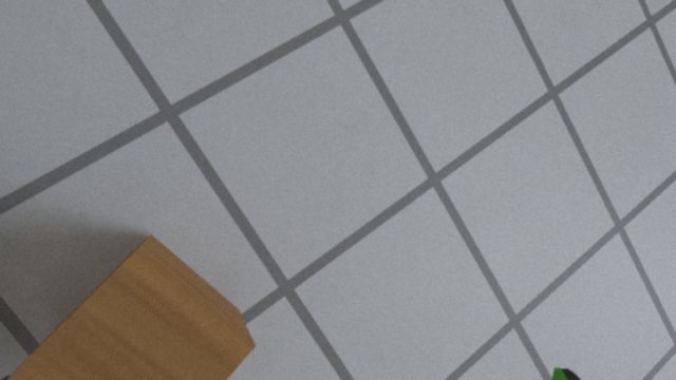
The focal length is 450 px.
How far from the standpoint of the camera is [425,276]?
0.128m

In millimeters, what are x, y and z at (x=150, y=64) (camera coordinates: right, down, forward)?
(-44, -29, 105)

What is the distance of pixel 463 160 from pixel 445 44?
3.4 centimetres

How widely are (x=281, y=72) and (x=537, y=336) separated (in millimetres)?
111

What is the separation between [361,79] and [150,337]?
0.081 metres

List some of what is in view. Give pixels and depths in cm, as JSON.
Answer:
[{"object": "cube", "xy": [145, 327], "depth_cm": 7.8}]

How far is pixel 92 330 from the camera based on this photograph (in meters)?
0.076

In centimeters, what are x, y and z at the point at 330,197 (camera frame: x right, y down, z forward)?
(-0.2, 0.2, 11.9)

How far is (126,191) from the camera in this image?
0.103 m

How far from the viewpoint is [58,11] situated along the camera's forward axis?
99 millimetres

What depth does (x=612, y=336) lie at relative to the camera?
0.494 feet

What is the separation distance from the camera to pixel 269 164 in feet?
0.372

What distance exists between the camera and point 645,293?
156mm

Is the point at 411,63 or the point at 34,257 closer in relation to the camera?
the point at 34,257

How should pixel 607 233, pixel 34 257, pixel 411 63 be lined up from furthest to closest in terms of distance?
pixel 607 233, pixel 411 63, pixel 34 257

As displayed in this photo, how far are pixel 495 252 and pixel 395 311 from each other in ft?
0.120

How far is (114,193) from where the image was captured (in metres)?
0.102

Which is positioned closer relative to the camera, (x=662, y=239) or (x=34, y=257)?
(x=34, y=257)
